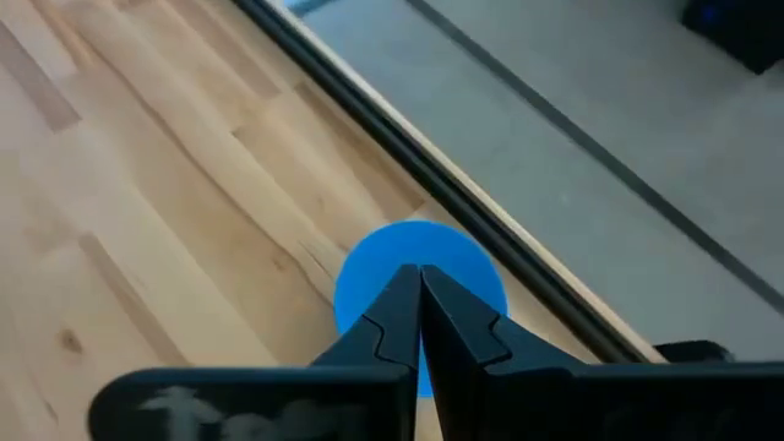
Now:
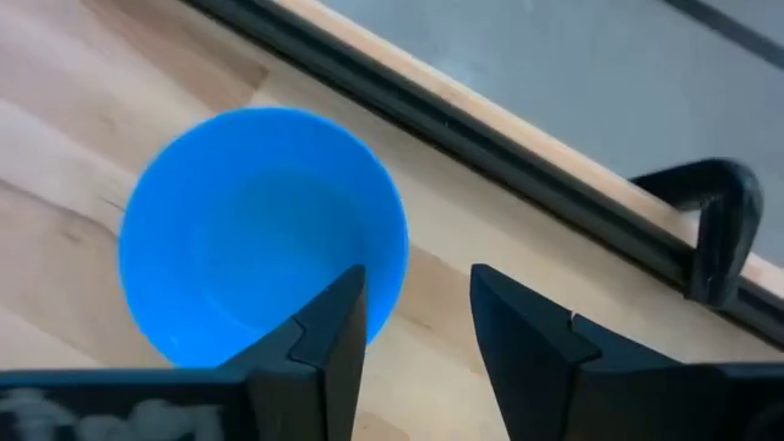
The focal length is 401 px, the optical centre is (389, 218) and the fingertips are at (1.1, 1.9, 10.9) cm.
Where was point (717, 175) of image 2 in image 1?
[706, 351]
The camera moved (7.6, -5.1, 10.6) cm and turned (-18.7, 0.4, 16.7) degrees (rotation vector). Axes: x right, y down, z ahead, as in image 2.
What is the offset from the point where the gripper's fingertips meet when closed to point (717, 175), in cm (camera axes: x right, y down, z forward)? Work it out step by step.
Match in image 1: (706, 351)
Lens distortion: small
Without the rotation = (706, 351) rotated by (18.7, -0.4, -16.7) degrees = (702, 124)
Parallax in y = 124 - 175 = -51 px
Pixels from centre = 124 - 218 = -94 px
Depth = (focal length * move down - pixels from centre * move ahead) / parallax = (401 * (-5.1) - (-94) * 10.6) / (-51) = (-2045.1 - (-996.4)) / (-51) = -1048.7 / (-51) = 20.6 cm
Right of the camera ≈ 17.1 cm
Down from the camera ≈ -2.2 cm
Offset = (right, down, depth) - fingertips = (17.1, -2.2, 20.6) - (1.1, 1.9, 10.9) = (16.0, -4.1, 9.7) cm
Between the fingers? no
